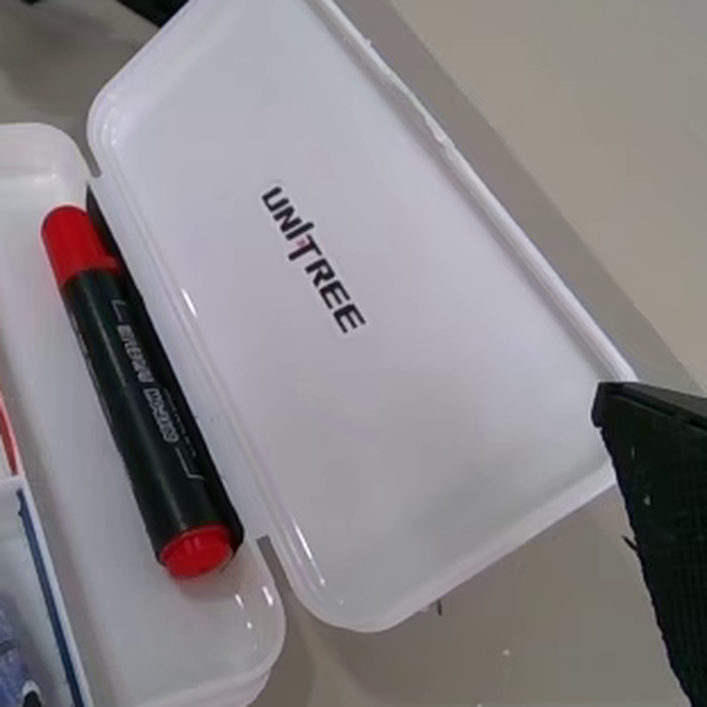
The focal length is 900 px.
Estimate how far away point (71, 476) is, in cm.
23.1
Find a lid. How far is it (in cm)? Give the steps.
Location: (383, 355)
Opposite edges: (191, 405), (478, 178)
Size in pixels = sqrt((478 - 191)^2 + (405 - 178)^2) = 366 px
Actual size: about 9.3 cm
Distance from the camera = focal length * actual size / size in pixels = 900 * 9.3 / 366 = 22.9 cm
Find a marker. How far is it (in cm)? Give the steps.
Location: (192, 542)
Opposite edges: (101, 403), (162, 378)
Size in pixels = sqrt((162 - 101)^2 + (403 - 378)^2) = 66 px
Actual size: about 1.7 cm
Distance from the camera = focal length * actual size / size in pixels = 900 * 1.7 / 66 = 23.2 cm
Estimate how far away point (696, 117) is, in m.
0.429
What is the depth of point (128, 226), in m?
0.276
